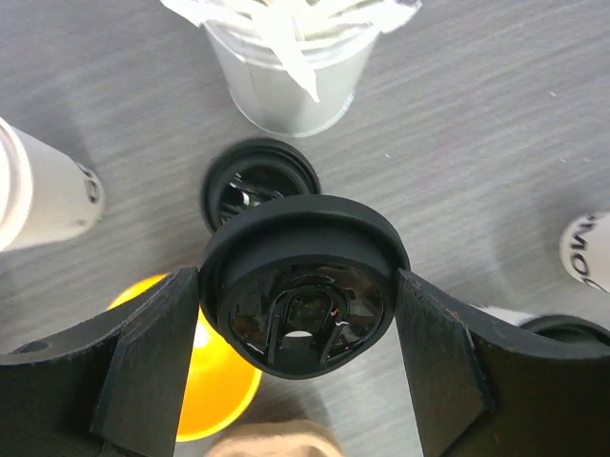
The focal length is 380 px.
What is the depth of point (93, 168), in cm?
30.1
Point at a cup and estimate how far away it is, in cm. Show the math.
Pixel: (585, 238)
Opposite edges: (584, 215), (584, 283)
Size in pixels = 283 − 215 = 68 px
True size ≈ 5.6 cm
Depth = focal length × true size ÷ size in pixels = 380 × 5.6 ÷ 68 = 31.3 cm
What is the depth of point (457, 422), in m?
0.087
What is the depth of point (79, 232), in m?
0.285
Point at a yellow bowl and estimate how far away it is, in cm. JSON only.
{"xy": [223, 383], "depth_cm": 26.9}
